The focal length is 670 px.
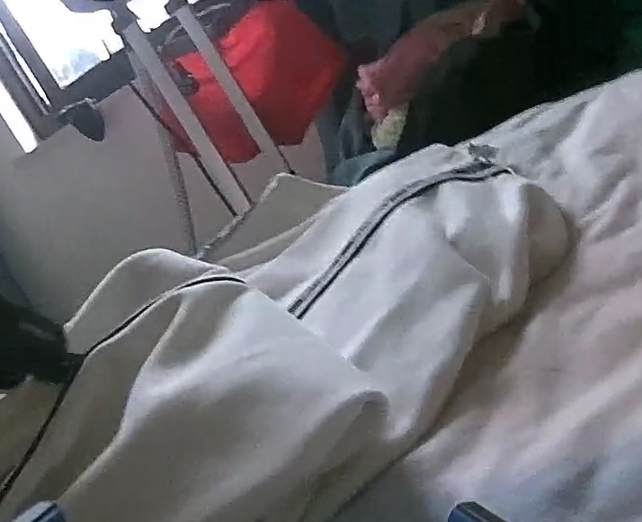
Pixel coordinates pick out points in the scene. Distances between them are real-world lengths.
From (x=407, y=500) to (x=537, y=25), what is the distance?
3.064 feet

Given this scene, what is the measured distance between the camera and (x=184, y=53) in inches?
49.70

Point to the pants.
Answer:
(292, 372)

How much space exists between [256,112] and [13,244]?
1005mm

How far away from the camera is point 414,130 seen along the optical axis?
1.12 m

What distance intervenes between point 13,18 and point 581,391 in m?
1.92

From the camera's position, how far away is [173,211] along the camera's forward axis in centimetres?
177.9

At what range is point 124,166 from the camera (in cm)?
175.7

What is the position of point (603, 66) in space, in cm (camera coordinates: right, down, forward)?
(46.0, -32.7, 99.0)

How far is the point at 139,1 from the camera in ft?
3.80

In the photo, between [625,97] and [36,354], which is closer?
[36,354]

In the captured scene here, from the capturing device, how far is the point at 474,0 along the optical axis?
1.40 metres

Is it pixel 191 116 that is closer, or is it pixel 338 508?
pixel 338 508

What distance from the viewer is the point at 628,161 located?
0.43m

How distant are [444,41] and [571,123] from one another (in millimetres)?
831

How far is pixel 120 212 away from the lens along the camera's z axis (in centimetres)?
180.4

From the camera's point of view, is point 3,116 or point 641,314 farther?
point 3,116

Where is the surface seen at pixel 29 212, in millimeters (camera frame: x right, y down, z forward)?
(-849, -160, 1833)
